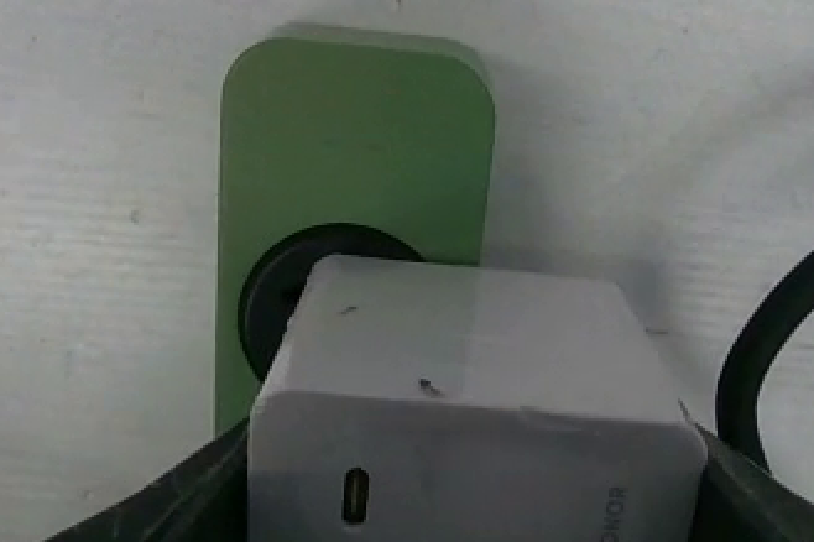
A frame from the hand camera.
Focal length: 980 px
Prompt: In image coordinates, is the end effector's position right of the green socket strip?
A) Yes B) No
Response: A

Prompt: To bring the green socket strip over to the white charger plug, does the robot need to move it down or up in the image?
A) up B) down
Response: B

